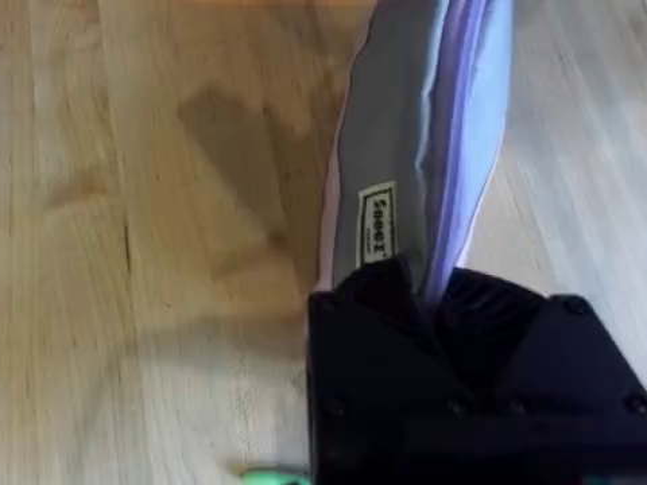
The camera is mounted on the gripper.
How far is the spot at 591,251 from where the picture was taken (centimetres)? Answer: Maybe 27.6 centimetres.
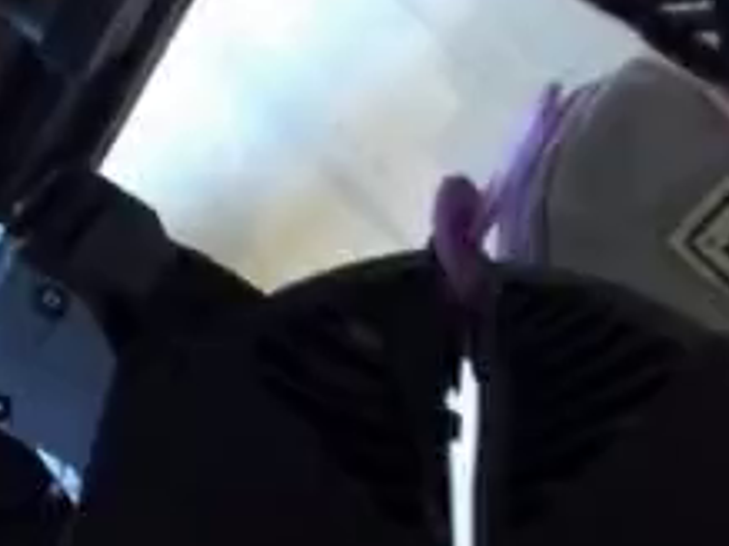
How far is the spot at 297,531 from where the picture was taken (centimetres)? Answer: Maybe 12.7 centimetres.
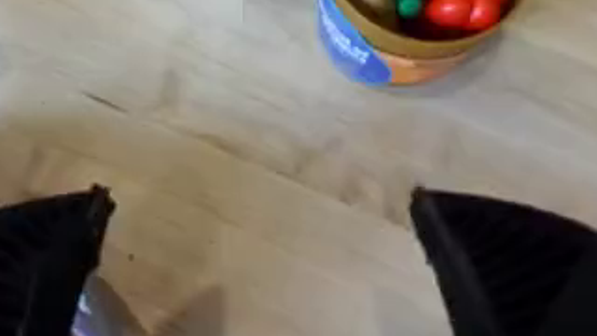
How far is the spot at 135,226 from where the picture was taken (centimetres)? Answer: Maybe 45.9 centimetres.
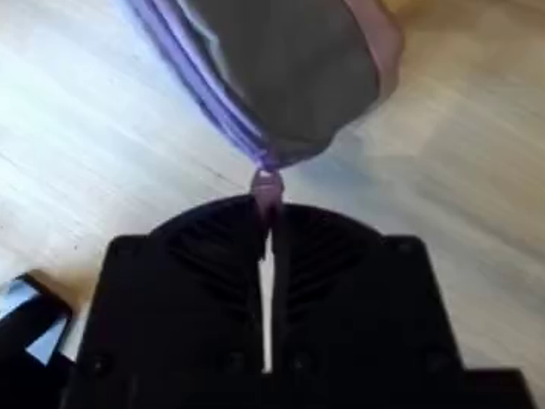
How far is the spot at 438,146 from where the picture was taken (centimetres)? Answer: Maybe 27.3 centimetres.
